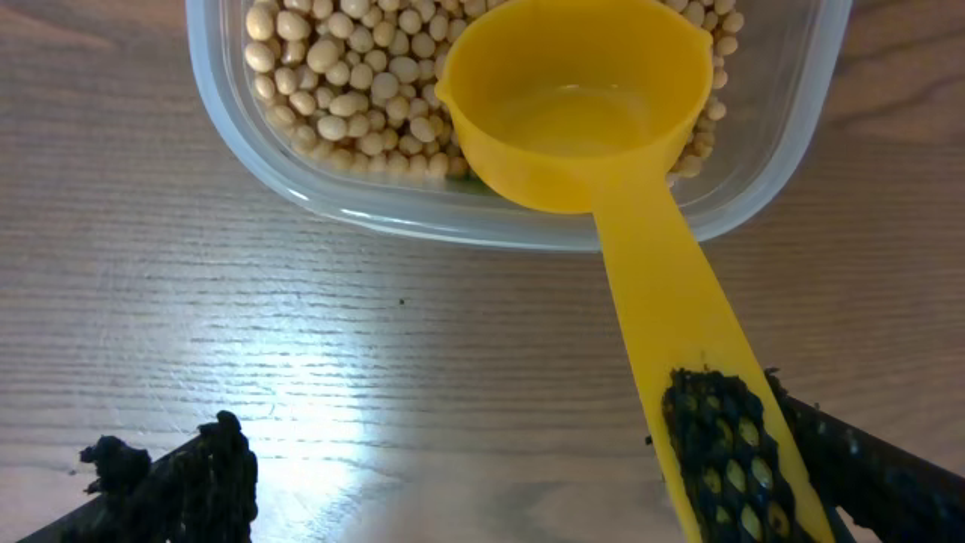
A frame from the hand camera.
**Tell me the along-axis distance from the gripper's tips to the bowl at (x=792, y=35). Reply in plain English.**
The gripper's remaining advance to be level with the bowl at (x=792, y=35) is 77 mm.

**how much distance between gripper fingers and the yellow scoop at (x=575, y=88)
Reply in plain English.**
From the end effector fingertips to the yellow scoop at (x=575, y=88) it is 100 mm.

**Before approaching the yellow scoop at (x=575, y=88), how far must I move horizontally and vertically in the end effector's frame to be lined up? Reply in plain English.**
The alignment correction needed for the yellow scoop at (x=575, y=88) in gripper coordinates is 27 mm right and 60 mm up.

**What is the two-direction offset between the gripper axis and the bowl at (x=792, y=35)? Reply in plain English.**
To center the bowl at (x=792, y=35) on the tool axis, the gripper moves 87 mm right and 74 mm up.

